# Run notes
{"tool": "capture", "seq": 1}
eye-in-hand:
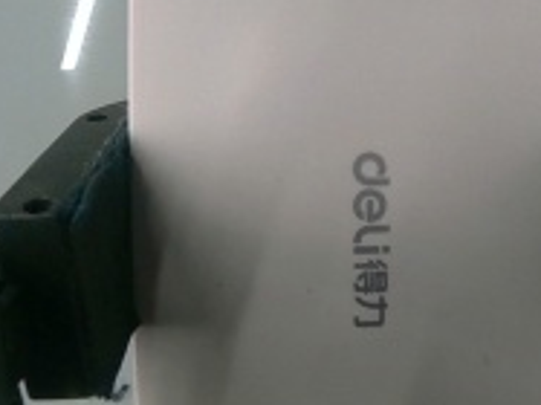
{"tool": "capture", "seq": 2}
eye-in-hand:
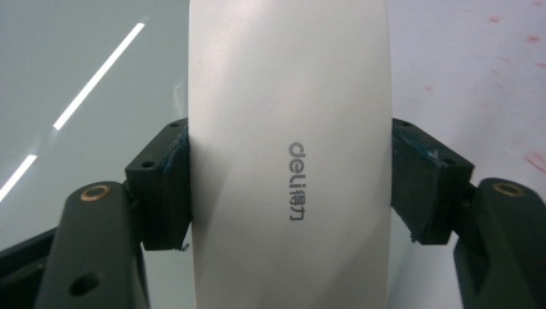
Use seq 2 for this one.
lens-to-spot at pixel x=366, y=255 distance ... 9.3 cm
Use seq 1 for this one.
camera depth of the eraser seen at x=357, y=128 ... 8.5 cm
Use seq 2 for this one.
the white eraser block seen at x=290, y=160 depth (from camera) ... 8.8 cm
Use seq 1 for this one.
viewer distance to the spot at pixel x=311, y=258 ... 8.7 cm
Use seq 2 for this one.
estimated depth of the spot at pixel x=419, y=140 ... 8.2 cm
